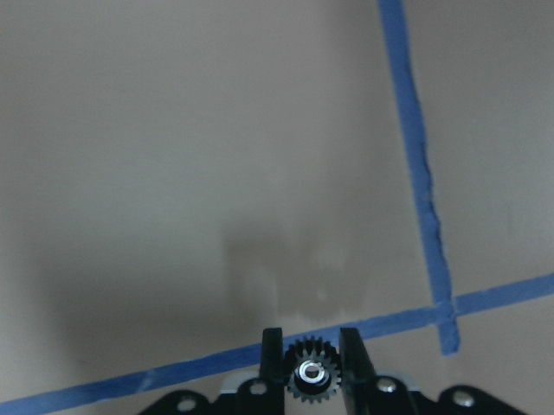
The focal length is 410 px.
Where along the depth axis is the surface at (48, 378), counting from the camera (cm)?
18.5 centimeters
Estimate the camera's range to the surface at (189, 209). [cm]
17.3 centimeters
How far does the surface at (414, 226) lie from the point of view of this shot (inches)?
7.1 inches
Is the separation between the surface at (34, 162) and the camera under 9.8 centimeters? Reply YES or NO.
NO
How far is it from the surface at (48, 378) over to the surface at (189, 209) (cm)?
10.4 centimeters
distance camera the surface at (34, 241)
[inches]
6.8 inches
